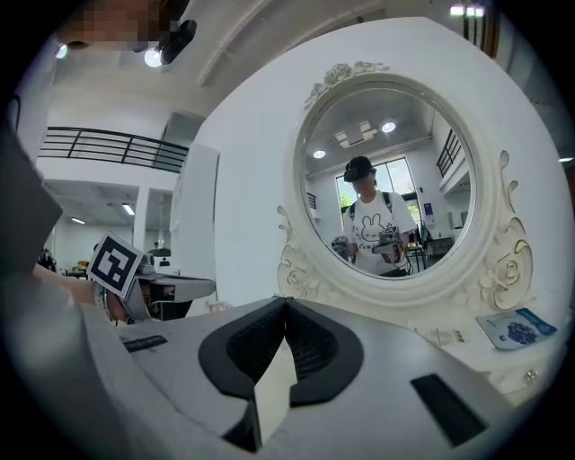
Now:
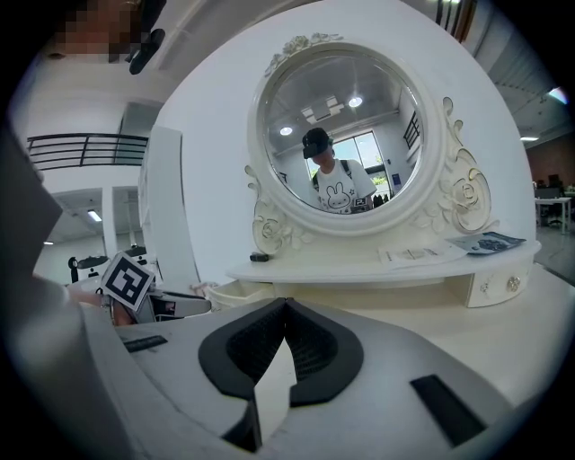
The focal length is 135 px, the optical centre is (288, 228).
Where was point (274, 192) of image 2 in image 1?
[305, 240]
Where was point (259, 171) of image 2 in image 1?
[291, 213]
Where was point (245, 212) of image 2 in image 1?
[273, 250]
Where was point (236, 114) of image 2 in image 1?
[272, 147]
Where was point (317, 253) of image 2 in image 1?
hidden
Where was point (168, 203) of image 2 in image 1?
[199, 220]
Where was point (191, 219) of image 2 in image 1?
[219, 240]
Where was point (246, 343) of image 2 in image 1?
on the gripper
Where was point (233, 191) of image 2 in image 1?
[262, 226]
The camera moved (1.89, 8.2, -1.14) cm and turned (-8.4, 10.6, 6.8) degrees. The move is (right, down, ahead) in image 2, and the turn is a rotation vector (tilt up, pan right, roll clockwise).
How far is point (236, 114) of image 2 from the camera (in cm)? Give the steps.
In image 1: (272, 147)
Lens distortion: too large to triangulate
Depth ≈ 45.3 cm
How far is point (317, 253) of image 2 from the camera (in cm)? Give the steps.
In image 1: hidden, so can't triangulate
Depth ≈ 34.7 cm
